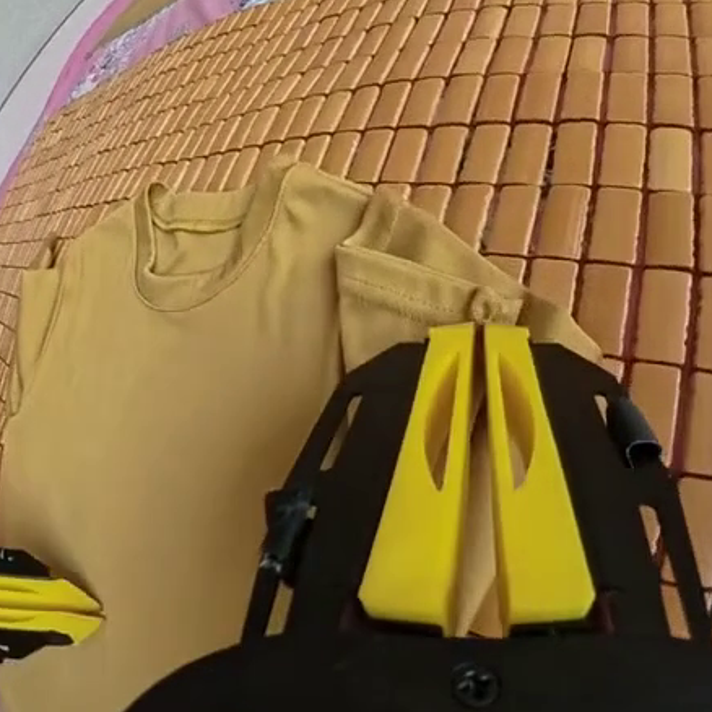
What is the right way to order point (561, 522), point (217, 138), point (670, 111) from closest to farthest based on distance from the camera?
point (561, 522)
point (670, 111)
point (217, 138)

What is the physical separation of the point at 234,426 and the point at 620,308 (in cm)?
18.2

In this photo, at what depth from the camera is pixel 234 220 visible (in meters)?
0.28

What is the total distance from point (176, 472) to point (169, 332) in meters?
0.09

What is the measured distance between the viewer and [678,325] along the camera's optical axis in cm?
12.8

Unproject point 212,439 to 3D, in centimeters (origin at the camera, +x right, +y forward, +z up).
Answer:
(-7.5, 23.2, -4.2)

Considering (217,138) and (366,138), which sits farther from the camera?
(217,138)

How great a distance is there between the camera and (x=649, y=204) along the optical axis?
144 mm

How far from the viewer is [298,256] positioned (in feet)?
0.77

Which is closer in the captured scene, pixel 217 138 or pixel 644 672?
pixel 644 672

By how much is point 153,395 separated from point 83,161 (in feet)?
1.35

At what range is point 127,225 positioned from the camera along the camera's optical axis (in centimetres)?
35.0

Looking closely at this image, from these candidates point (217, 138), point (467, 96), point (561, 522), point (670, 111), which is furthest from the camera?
point (217, 138)

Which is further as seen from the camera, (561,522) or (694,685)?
(561,522)

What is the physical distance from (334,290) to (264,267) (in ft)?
0.17

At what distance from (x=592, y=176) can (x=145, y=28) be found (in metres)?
0.86

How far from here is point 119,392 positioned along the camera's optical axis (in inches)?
11.48

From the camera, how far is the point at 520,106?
7.44 inches

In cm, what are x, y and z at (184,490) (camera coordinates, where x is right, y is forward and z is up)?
(-9.3, 23.4, -6.9)

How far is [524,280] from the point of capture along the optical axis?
0.542 ft

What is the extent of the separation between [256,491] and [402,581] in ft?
0.51

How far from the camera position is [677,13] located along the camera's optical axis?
15.8 cm

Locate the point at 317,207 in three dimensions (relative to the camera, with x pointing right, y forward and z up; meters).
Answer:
(-0.022, 0.232, 0.076)
